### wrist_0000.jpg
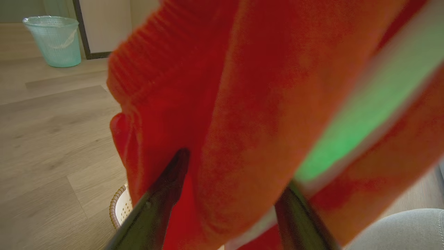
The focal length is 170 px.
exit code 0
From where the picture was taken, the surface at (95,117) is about 77 cm away.
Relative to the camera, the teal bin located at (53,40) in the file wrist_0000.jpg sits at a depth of 84 cm.
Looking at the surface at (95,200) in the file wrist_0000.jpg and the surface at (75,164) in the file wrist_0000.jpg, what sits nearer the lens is the surface at (95,200) in the file wrist_0000.jpg.
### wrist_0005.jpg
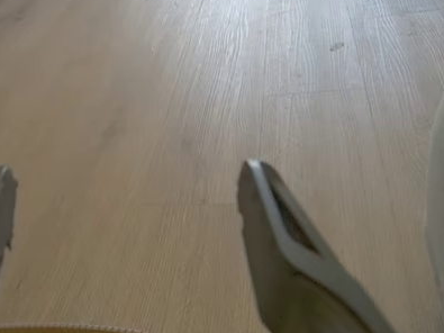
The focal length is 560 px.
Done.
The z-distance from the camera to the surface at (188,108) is 106 cm.
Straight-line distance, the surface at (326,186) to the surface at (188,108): 32 cm.
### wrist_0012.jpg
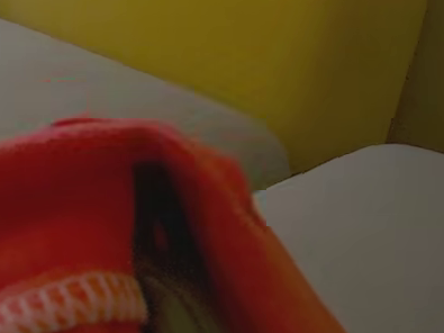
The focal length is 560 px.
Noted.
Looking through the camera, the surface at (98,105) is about 81 cm away.
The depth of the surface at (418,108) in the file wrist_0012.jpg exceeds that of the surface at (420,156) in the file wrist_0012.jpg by 18 cm.
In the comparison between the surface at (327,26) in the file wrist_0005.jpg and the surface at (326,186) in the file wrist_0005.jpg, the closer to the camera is the surface at (326,186) in the file wrist_0005.jpg.
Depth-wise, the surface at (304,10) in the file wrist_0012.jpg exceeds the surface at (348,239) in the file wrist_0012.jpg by 23 cm.
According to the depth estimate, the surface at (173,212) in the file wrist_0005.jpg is 85 cm from the camera.
